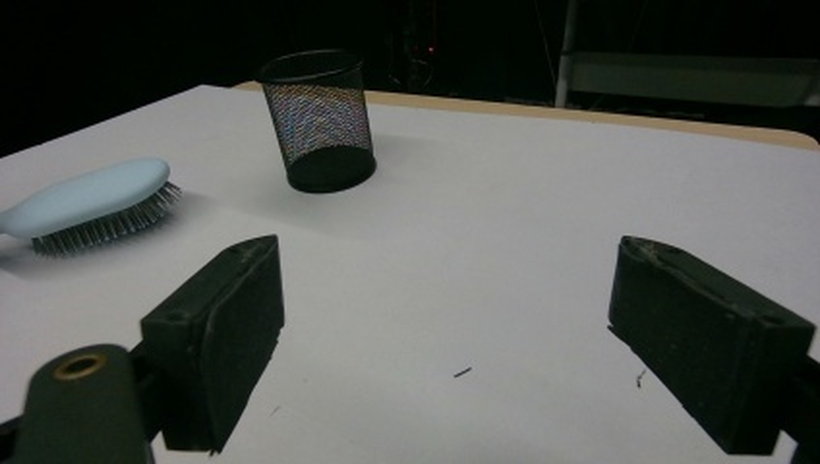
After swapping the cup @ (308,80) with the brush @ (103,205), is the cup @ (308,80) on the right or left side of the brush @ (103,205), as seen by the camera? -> left
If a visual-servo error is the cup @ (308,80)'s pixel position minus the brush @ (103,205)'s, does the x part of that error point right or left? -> right
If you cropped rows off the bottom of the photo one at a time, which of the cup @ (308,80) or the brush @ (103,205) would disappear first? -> the brush
